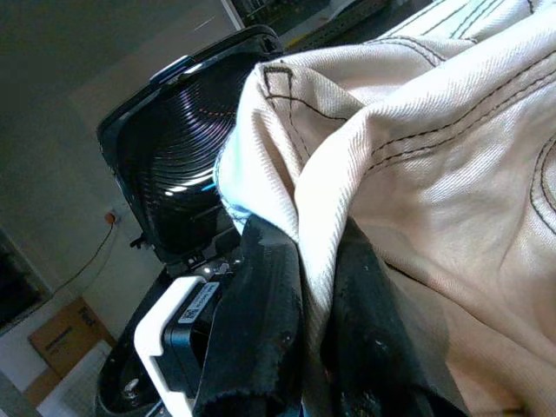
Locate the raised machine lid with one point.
(179, 182)
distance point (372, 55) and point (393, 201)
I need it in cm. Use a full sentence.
The distance separating point (372, 55) and point (393, 201) is roughly 4.3 centimeters.
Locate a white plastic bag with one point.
I don't see any white plastic bag in this image.
